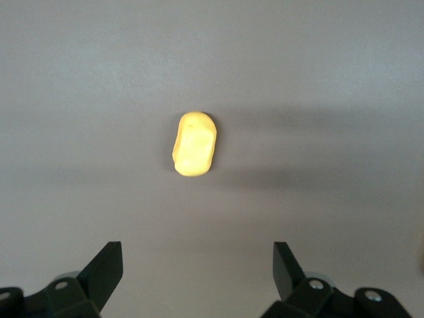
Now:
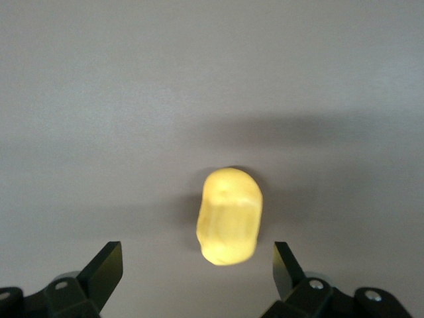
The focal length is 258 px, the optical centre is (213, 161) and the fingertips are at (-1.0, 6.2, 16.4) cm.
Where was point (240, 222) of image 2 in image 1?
[200, 146]
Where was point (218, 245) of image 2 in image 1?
[185, 161]
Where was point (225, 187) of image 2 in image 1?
[192, 122]
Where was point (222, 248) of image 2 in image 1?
[188, 163]
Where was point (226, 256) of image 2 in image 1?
[191, 169]
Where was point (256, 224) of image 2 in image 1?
[211, 148]
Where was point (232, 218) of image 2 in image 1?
[195, 142]
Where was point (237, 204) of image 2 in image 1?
[198, 133]
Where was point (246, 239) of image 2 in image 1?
[204, 158]
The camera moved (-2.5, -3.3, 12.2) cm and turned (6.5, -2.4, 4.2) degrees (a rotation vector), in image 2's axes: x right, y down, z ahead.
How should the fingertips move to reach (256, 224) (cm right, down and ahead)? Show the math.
Same point in image 1: (211, 148)
Lens distortion: small
Without the rotation = (211, 148) rotated by (-6.5, 2.4, -4.2) degrees = (222, 177)
Parallax in y = 177 - 224 = -47 px
Pixels from centre = 177 - 161 = 16 px
Depth = (focal length · move down - pixels from centre · move ahead) / parallax = (258 · (-3.3) - 16 · 12.2) / (-47) = (-851.4 - 195.2) / (-47) = -1046.6 / (-47) = 22.3 cm
Right of the camera = (x - centre x) · depth / focal length = (256 - 213) · 22.3 / 258 = 3.7 cm
Down from the camera = (y - centre y) · depth / focal length = (224 - 161) · 22.3 / 258 = 5.4 cm
Offset = (right, down, depth) - fingertips = (3.7, 5.4, 22.3) - (-1.0, 6.2, 16.4) = (4.7, -0.8, 5.9) cm
Between the fingers? no
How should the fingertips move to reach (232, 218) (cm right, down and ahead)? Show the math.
Same point in image 1: (195, 142)
Lens distortion: small
Without the rotation = (195, 142) rotated by (-6.5, 2.4, -4.2) degrees = (206, 172)
Parallax in y = 172 - 218 = -46 px
Pixels from centre = 172 - 161 = 11 px
Depth = (focal length · move down - pixels from centre · move ahead) / parallax = (258 · (-3.3) - 11 · 12.2) / (-46) = (-851.4 - 134.2) / (-46) = -985.6 / (-46) = 21.4 cm
Right of the camera = (x - centre x) · depth / focal length = (232 - 213) · 21.4 / 258 = 1.6 cm
Down from the camera = (y - centre y) · depth / focal length = (218 - 161) · 21.4 / 258 = 4.7 cm
Offset = (right, down, depth) - fingertips = (1.6, 4.7, 21.4) - (-1.0, 6.2, 16.4) = (2.6, -1.5, 5.0) cm
Between the fingers? no
